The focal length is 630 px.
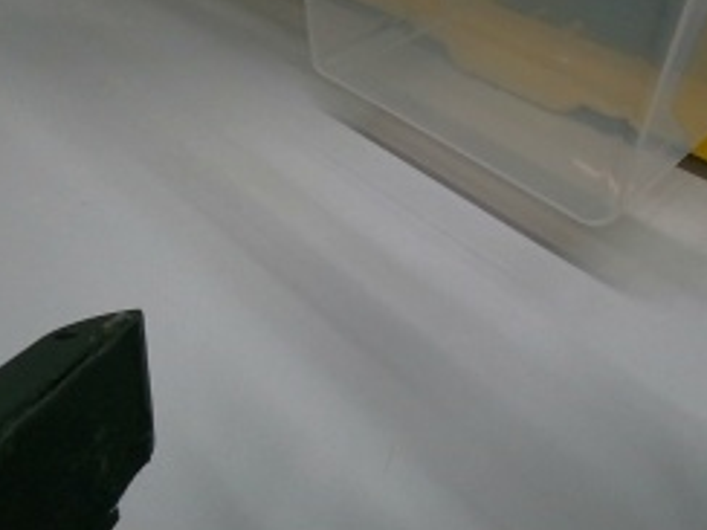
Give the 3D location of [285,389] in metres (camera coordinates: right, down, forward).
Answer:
(-0.016, 0.031, 0.155)

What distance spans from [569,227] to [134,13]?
23.0 cm

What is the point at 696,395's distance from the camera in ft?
0.484

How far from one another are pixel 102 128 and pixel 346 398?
149 millimetres

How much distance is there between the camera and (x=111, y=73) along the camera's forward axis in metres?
0.266

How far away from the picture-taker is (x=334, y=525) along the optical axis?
0.131m

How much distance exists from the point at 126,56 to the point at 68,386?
24.5cm

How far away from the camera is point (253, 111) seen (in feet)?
0.795

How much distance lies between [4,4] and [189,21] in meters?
0.096

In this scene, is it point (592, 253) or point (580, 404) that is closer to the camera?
point (580, 404)

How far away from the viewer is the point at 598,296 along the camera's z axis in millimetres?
170

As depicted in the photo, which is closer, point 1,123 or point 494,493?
point 494,493

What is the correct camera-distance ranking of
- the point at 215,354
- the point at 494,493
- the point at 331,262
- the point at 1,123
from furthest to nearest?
the point at 1,123, the point at 331,262, the point at 215,354, the point at 494,493

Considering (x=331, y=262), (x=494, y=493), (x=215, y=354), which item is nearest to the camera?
(x=494, y=493)

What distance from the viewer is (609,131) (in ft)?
0.483

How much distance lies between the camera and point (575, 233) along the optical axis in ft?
0.617

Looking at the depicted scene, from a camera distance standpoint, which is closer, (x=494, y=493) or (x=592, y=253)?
(x=494, y=493)

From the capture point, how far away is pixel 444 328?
0.544 ft

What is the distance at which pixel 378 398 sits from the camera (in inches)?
5.99

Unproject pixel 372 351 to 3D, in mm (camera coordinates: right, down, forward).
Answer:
(5, 22, 162)

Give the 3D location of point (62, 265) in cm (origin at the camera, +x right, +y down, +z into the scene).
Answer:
(-8.5, 0.0, 19.0)
